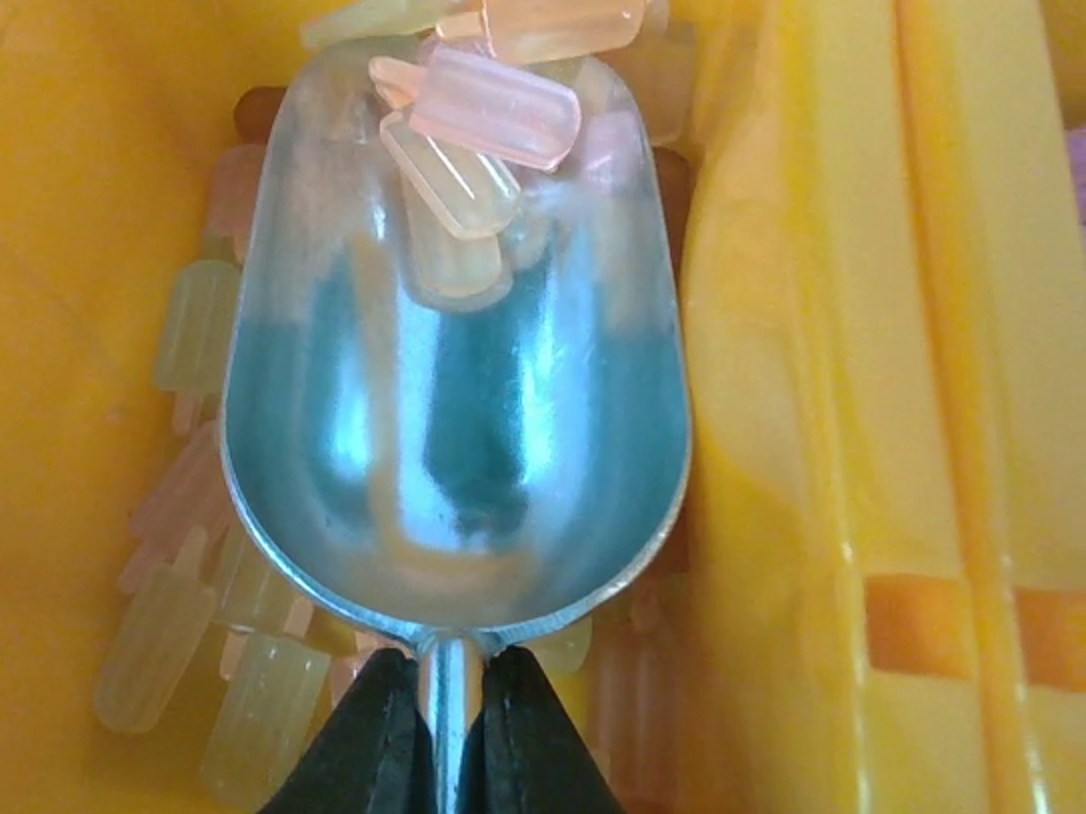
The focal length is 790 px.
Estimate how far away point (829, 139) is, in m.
0.075
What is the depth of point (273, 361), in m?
0.103
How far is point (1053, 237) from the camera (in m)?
0.065
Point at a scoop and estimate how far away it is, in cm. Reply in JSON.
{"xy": [461, 479], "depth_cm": 10.8}
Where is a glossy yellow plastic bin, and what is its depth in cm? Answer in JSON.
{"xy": [21, 101], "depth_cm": 11.2}
